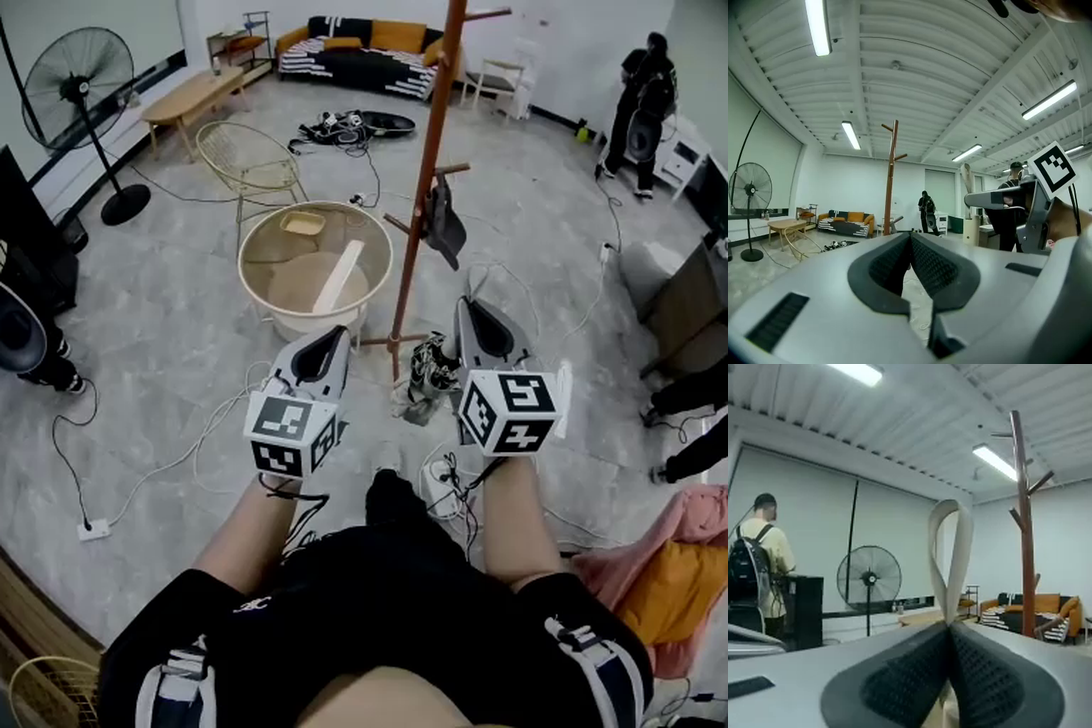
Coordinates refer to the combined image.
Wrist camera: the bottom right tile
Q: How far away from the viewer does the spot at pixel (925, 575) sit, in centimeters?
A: 566.1
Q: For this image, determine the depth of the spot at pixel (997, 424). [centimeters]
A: 260.6
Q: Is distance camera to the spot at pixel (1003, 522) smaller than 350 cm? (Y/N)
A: N
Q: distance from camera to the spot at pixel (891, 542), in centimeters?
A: 505.6
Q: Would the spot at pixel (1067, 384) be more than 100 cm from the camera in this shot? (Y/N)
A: Y
